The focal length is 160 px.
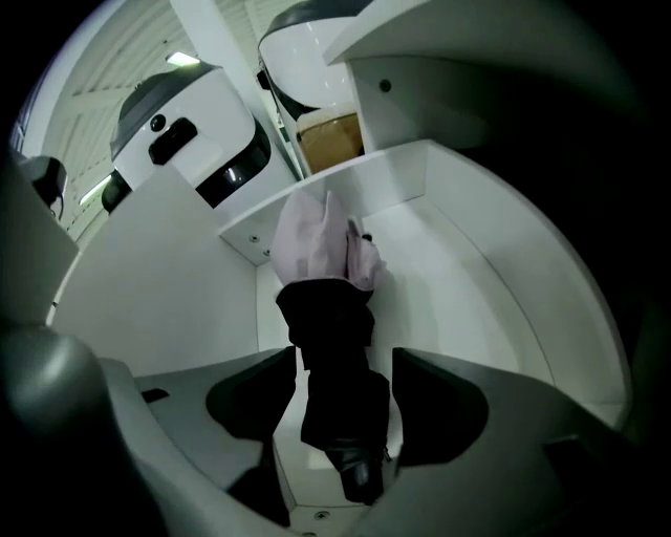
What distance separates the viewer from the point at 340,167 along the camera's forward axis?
184mm

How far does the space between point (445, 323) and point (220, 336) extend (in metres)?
0.254

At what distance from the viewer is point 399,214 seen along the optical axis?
0.222 m

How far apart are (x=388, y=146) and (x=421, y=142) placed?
0.047 meters

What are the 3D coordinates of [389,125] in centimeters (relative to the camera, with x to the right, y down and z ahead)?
(6.7, -18.2, 15.5)

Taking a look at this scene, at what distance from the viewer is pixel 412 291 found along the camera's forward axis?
0.175 m

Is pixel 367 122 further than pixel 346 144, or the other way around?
pixel 346 144

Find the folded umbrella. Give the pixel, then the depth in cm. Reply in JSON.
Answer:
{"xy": [328, 315], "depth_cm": 11.8}

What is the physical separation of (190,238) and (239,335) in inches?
5.44

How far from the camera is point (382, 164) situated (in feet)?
0.600

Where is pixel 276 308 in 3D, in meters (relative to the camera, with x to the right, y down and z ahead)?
(-0.089, 0.059, 0.220)

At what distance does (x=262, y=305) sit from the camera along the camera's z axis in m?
0.230

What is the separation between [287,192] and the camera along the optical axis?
188 millimetres

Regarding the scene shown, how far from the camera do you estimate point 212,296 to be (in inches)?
6.42

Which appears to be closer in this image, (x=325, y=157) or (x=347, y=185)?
(x=347, y=185)

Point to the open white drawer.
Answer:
(451,283)

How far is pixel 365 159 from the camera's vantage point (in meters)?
0.177

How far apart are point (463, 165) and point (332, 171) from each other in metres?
0.155

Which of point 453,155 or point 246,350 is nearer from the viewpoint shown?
point 453,155
